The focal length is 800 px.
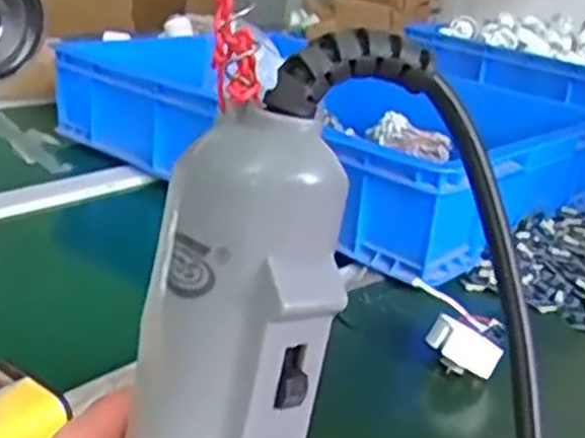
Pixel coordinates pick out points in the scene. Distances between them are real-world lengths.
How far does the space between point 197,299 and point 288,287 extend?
0.060ft

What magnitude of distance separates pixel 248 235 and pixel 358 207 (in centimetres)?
60.6

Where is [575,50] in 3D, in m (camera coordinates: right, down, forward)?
(0.593, -0.354, 1.667)

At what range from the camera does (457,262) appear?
762mm

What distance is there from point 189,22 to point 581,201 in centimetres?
100.2

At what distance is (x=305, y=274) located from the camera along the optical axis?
15.2cm

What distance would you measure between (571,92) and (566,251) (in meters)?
0.584

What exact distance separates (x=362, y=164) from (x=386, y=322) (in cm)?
14.7

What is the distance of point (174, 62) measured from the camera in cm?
100.3

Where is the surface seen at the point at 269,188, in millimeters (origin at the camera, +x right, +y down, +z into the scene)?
(-4, -6, 151)

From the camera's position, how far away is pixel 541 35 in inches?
63.49

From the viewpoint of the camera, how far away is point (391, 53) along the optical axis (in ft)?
0.503

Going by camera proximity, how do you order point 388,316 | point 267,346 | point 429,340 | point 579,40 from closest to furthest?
point 267,346, point 429,340, point 388,316, point 579,40

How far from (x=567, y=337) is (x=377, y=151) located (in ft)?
0.768

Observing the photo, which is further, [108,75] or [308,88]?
[108,75]

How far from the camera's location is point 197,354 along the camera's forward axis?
0.157 meters

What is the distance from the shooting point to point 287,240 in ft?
0.499

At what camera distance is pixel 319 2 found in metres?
2.199

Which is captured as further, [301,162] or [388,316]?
[388,316]

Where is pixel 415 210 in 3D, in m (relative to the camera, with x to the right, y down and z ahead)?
(0.109, -0.008, 0.711)

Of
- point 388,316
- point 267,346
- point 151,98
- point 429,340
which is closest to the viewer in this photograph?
point 267,346

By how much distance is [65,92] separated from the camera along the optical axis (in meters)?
1.021
